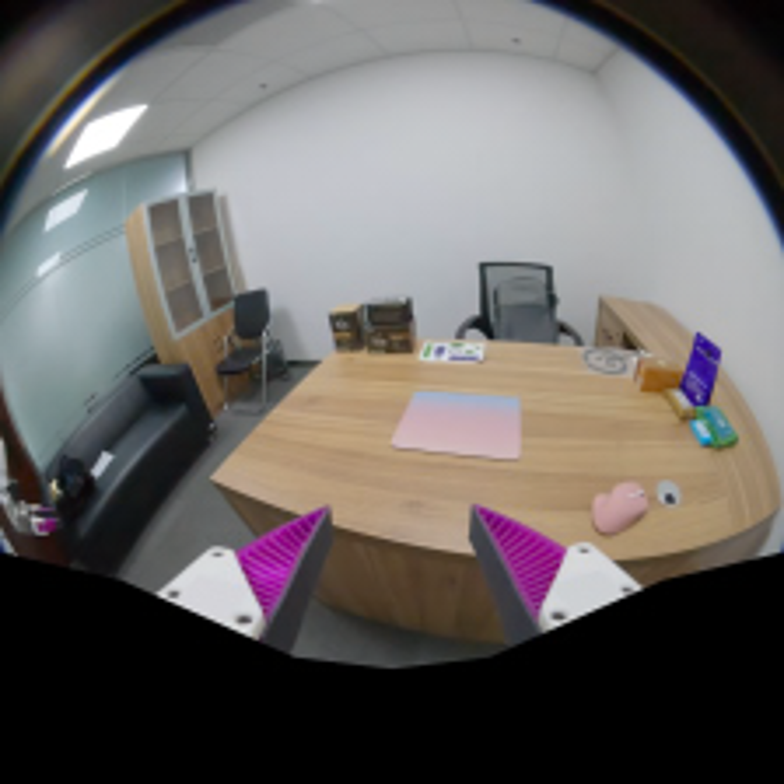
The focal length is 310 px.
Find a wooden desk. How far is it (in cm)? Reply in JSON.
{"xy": [351, 456], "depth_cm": 60.4}
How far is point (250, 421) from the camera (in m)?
2.103
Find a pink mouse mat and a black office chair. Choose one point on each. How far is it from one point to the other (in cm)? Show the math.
Pink mouse mat: pixel (460, 425), depth ≈ 64.1 cm
Black office chair: pixel (523, 306), depth ≈ 139.0 cm
Difference in the image plane ≈ 70.9 cm
Depth difference = 139.0 − 64.1 = 74.9 cm
Total distance = √(difference in the image plane² + depth difference²) = √(70.9² + 74.9²) = 103.1 cm
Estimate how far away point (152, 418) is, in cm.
155.8
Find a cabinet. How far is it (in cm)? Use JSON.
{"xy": [194, 253], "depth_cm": 184.7}
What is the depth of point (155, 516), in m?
1.306
